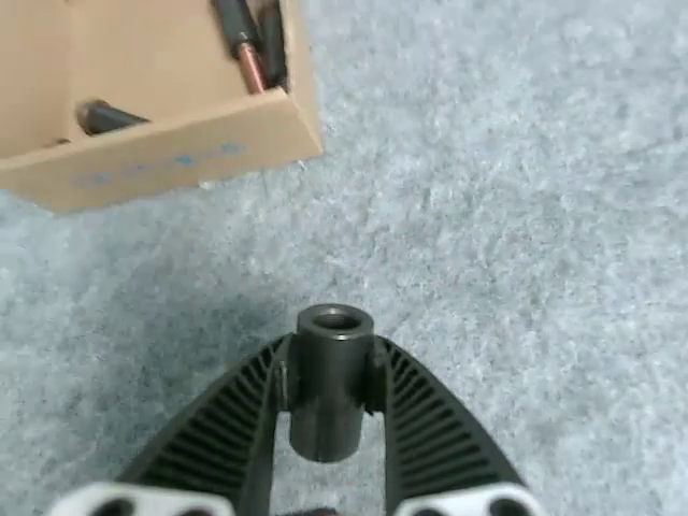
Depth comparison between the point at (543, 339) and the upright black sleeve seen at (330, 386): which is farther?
point at (543, 339)
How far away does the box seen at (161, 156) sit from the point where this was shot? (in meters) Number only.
0.220
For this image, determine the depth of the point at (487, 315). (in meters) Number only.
0.203
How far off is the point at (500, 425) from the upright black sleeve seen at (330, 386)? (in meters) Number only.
0.100
